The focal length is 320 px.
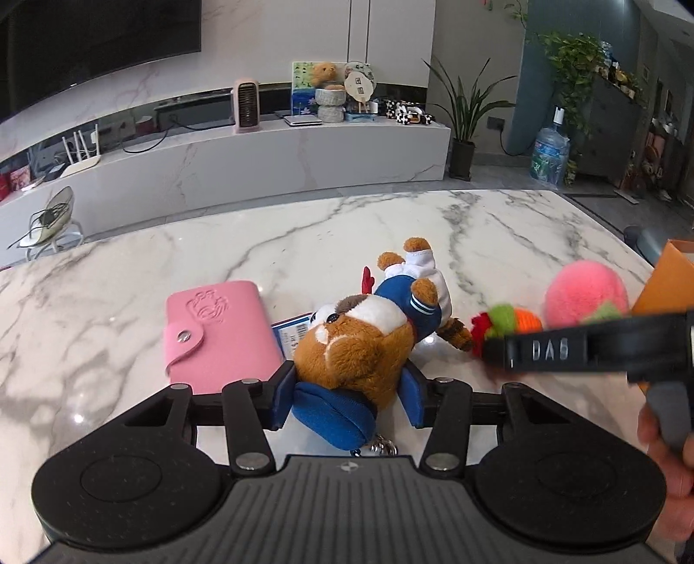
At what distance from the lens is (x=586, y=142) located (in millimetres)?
1807

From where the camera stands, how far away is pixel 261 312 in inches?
8.95

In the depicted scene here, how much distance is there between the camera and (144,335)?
0.22 metres

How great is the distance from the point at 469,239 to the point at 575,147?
95.60 inches

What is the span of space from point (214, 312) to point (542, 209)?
520 millimetres

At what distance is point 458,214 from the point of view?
41.4 centimetres

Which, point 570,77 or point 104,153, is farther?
point 570,77

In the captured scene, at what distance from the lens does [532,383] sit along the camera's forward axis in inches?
8.12

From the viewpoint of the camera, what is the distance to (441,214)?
40.8 centimetres

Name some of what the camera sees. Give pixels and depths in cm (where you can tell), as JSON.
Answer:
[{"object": "pink wallet", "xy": [217, 330], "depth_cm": 20.7}, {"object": "marble table", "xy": [130, 269], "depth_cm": 29.0}, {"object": "barcoded card", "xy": [291, 332]}, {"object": "brown plush dog", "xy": [360, 343], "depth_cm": 13.2}]

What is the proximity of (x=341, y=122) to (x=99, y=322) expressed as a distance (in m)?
1.40

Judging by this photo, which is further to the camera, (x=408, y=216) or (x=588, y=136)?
(x=588, y=136)

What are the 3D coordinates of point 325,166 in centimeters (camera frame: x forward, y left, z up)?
(140.3, 10.3, 56.5)

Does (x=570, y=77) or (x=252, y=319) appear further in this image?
(x=570, y=77)

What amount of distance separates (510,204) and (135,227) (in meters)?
1.40

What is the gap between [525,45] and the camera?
58.90 inches

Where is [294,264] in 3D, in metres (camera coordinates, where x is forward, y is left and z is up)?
(0.305, 0.051, 0.024)

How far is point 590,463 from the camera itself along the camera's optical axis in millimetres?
47
